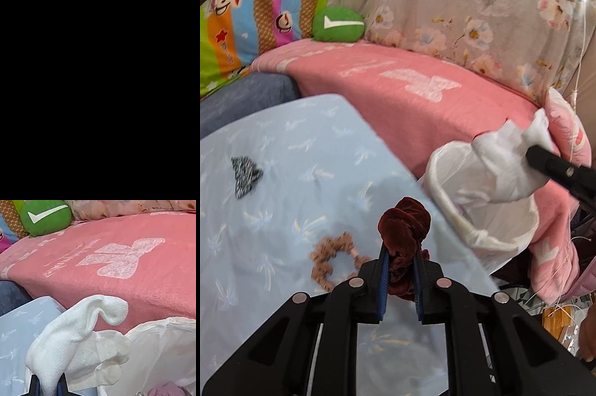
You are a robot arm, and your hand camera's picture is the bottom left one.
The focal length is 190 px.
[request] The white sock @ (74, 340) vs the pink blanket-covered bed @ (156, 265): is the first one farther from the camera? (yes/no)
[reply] no
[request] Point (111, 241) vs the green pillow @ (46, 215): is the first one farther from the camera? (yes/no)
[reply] no
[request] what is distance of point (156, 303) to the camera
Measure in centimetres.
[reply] 39.1
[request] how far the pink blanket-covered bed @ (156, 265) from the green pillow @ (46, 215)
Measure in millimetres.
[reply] 1007
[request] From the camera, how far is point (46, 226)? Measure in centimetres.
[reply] 123.5
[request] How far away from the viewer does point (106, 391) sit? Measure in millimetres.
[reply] 263
